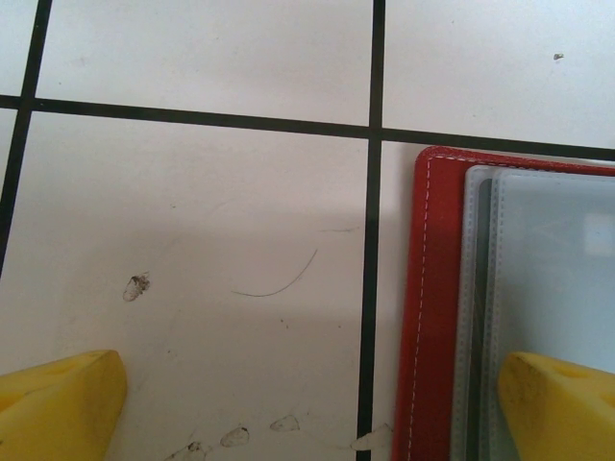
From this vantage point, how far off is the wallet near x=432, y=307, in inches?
I'd estimate 4.0 inches.

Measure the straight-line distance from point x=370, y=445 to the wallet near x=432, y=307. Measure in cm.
Best guess: 3.9 centimetres.

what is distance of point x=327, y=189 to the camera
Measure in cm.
10.8 centimetres from the camera.

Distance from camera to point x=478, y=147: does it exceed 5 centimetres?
Yes.

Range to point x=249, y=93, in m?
About 0.111 metres from the camera.

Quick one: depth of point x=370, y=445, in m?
Point x=370, y=445 sits about 0.098 metres away.

